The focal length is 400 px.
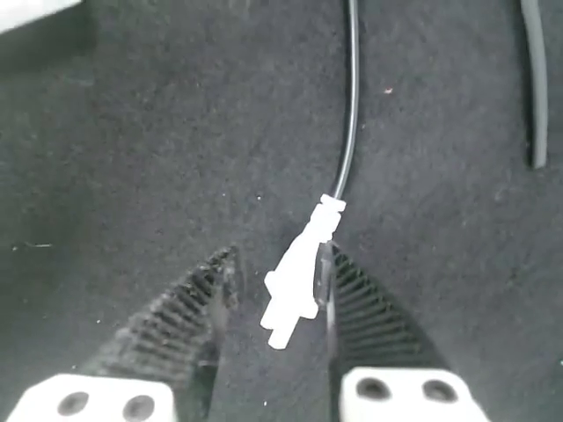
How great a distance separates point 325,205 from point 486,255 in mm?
61

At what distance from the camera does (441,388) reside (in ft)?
0.253

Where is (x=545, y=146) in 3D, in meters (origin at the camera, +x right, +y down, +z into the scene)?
(0.088, -0.019, 0.131)

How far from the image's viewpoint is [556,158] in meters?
0.132

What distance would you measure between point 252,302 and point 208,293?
45 mm

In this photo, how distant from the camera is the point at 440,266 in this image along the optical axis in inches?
5.64

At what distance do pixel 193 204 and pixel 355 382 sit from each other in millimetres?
81

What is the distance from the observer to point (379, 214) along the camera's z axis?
0.138m

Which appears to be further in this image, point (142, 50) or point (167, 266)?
point (167, 266)

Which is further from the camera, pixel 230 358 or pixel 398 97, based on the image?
pixel 230 358

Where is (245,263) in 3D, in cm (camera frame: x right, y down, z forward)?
(-1.1, 2.1, 14.2)

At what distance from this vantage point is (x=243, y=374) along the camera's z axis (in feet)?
0.510

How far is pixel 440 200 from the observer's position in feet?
0.447

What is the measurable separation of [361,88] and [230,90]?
0.041 m

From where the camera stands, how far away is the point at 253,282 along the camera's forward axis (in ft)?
0.474

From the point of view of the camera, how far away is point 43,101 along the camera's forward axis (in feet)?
0.413

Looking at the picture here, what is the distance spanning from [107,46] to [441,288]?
138 mm

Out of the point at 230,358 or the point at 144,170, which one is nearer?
the point at 144,170

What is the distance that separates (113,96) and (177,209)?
0.134 ft

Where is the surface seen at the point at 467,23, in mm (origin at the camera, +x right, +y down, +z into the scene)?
(57, -54, 120)

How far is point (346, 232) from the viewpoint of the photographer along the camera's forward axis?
0.458ft
